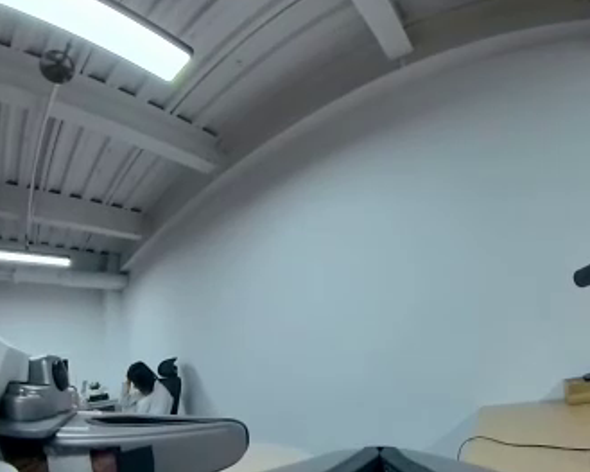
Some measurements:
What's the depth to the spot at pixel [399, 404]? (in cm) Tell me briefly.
103.2 centimeters.
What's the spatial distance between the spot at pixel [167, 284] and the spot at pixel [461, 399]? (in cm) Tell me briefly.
Around 287.3 centimeters, point to point.
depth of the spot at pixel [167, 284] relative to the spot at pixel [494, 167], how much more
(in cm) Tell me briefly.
My estimate is 183.2 centimeters.
